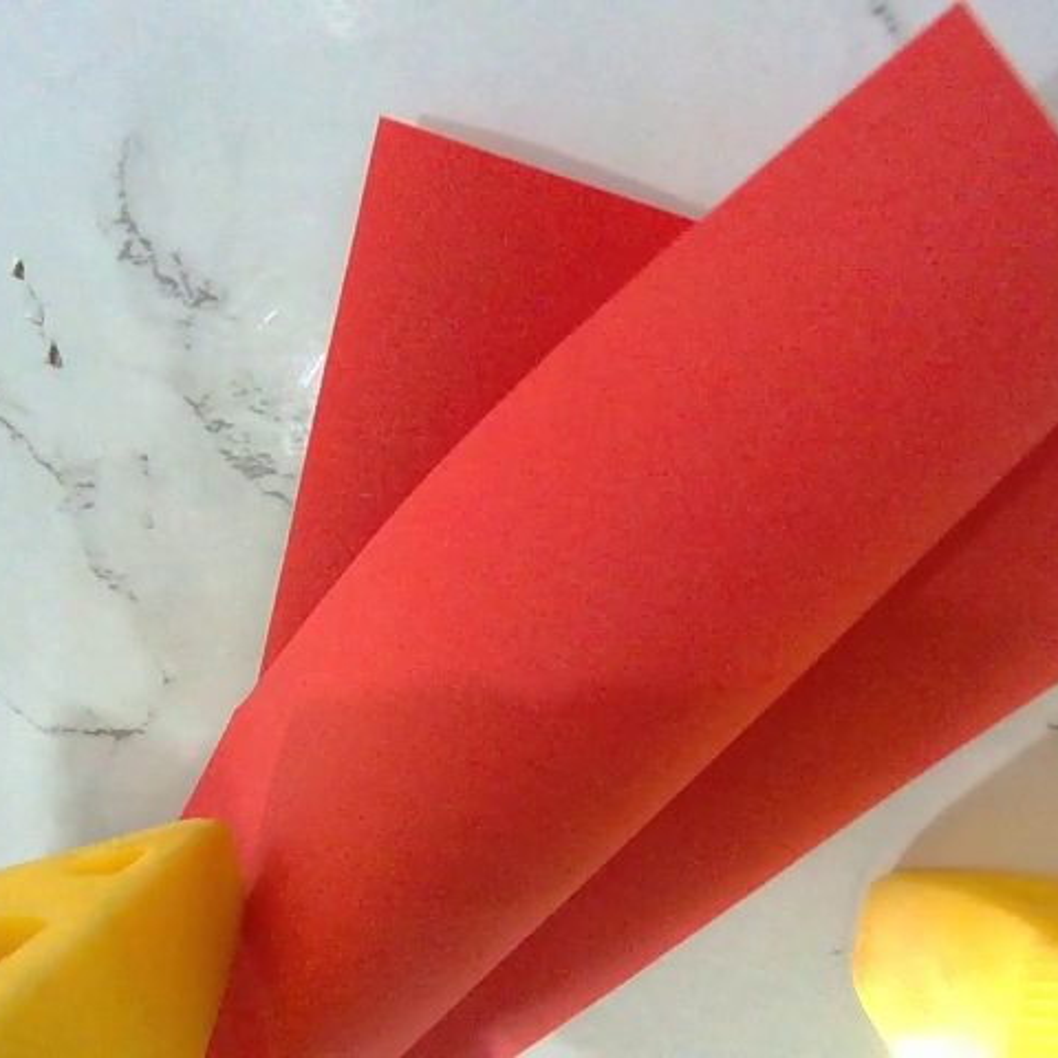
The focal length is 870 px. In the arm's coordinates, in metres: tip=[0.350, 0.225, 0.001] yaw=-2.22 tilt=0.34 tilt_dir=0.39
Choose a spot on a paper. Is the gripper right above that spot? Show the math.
Paper: pixel (710, 479)
Where the gripper would land: (575, 871)
Error right in the picture ≈ 0.015 m
Error up in the picture ≈ 0.046 m
Picture right, in the arm's axes = (cos(yaw), sin(yaw)) = (cos(-2.22), sin(-2.22)) = (-0.605, -0.797)
Picture up, in the arm's axes = (-sin(yaw), cos(yaw)) = (0.797, -0.605)
Move = error right * picture right + error up * picture up = 0.015 * (-0.605, -0.797) + 0.046 * (0.797, -0.605) = (0.028, -0.040) m
Goal = tip + move = (0.350, 0.225) + (0.028, -0.040) = (0.378, 0.185) m
Length of the move = sqrt(0.028^2 + (-0.040)^2) = 0.049 m
Lined up (within 0.02 m)? 0.049 >= 0.02, so no
